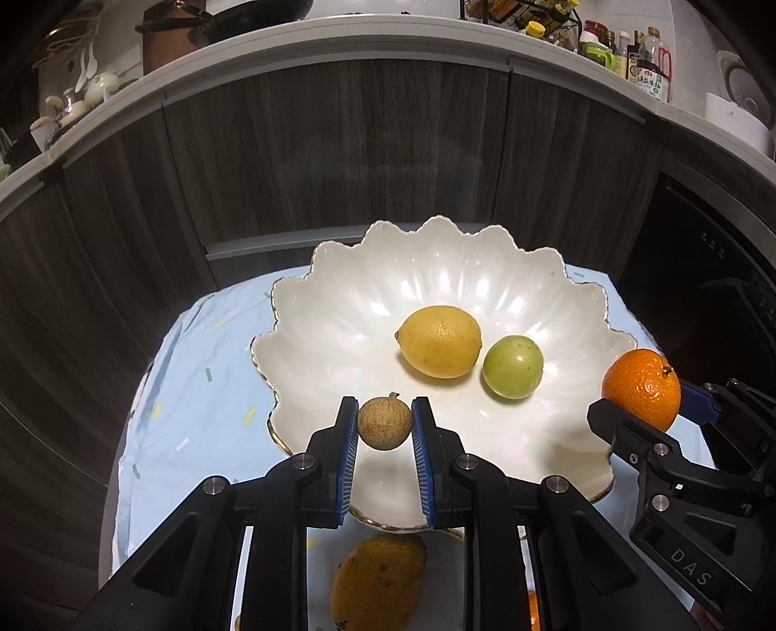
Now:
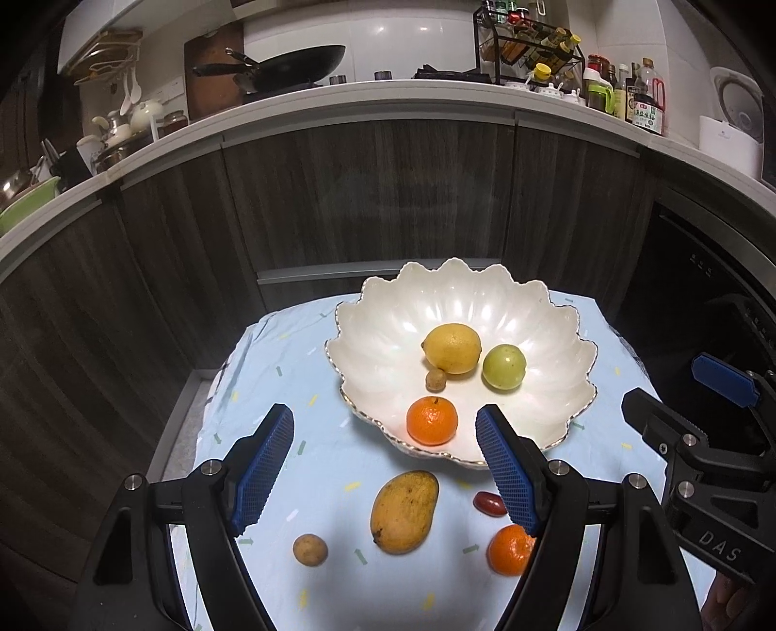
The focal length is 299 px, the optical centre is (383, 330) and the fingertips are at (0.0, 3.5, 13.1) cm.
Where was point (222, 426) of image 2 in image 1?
[142, 453]
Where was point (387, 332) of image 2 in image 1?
[348, 316]
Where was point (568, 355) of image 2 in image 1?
[598, 347]
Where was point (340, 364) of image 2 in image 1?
[273, 372]
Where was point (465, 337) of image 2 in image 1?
[460, 327]
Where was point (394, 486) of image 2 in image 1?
[360, 560]
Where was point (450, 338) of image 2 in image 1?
[437, 328]
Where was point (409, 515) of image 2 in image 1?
[384, 603]
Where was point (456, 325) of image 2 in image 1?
[445, 308]
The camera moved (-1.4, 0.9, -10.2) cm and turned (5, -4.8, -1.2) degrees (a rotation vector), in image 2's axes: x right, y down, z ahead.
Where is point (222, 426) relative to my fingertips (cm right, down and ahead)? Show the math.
Same point in image 1: (142, 453)
Lens distortion: too large to triangulate
Depth ≈ 28.2 cm
Right of the camera ≈ -17.8 cm
Down from the camera ≈ 10.6 cm
From the fingertips = (right, down, depth) - fingertips = (-17.8, 10.6, 28.2) - (0.0, 3.5, 13.1) = (-17.8, 7.1, 15.1) cm
Between the fingers? no
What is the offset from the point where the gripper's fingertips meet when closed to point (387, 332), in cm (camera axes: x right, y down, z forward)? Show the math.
Same point in image 1: (348, 316)
Lens distortion: small
With the camera's turn undone = (348, 316) rotated by (-5, 4.8, 1.2) degrees = (373, 342)
Parallax in x = 373 - 387 = -14 px
Pixels from centre = 373 - 383 = -10 px
Depth = (focal length * move right - pixels from centre * move ahead) / parallax = (299 * (-1.4) - (-10) * (-10.2)) / (-14) = (-418.6 - 102) / (-14) = -520.6 / (-14) = 37.2 cm
Right of the camera = (x - centre x) * depth / focal length = (387 - 383) * 37.2 / 299 = 0.5 cm
Down from the camera = (y - centre y) * depth / focal length = (332 - 330) * 37.2 / 299 = 0.2 cm
From the fingertips = (right, down, depth) - fingertips = (0.5, 0.2, 37.2) - (0.0, 3.5, 13.1) = (0.5, -3.3, 24.1) cm
Between the fingers? no
